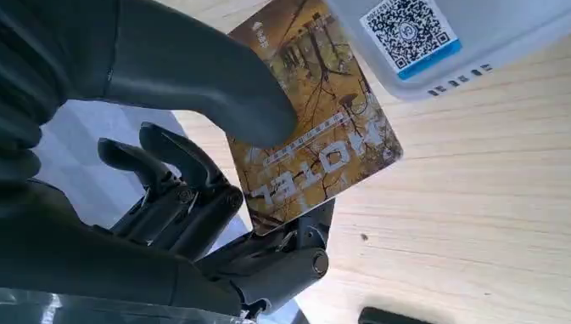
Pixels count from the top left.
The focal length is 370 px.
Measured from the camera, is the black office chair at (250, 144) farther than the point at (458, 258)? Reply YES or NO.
no black office chair visible

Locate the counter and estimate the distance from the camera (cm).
(524, 254), 18.0 centimetres

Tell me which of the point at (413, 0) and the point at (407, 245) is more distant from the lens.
point at (407, 245)

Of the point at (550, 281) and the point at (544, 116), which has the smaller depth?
point at (544, 116)

